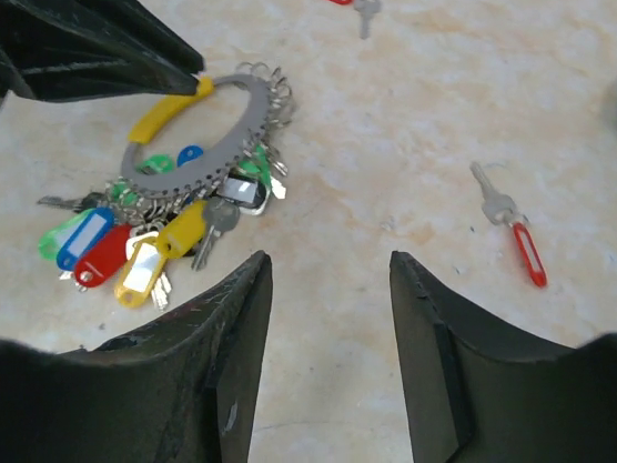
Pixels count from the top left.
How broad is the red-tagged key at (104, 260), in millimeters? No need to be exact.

Approx. 22 millimetres.

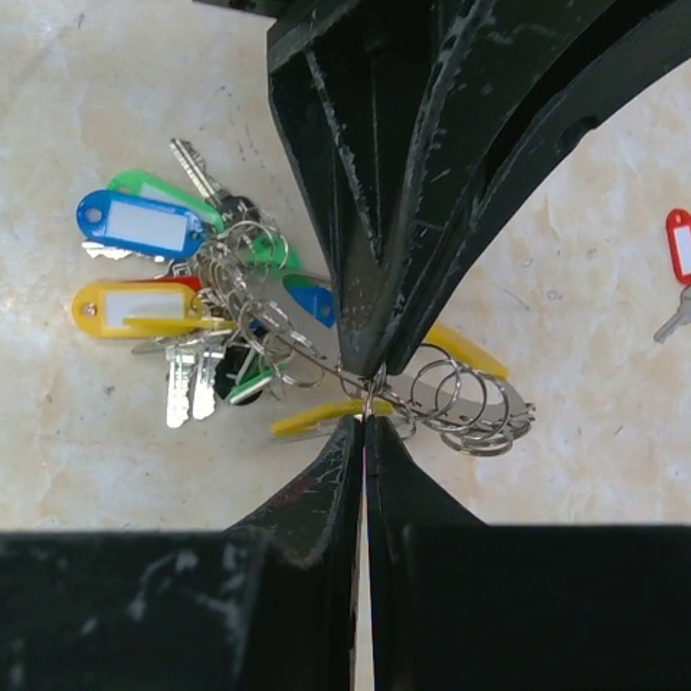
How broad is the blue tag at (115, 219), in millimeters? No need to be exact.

Approx. 22 millimetres.

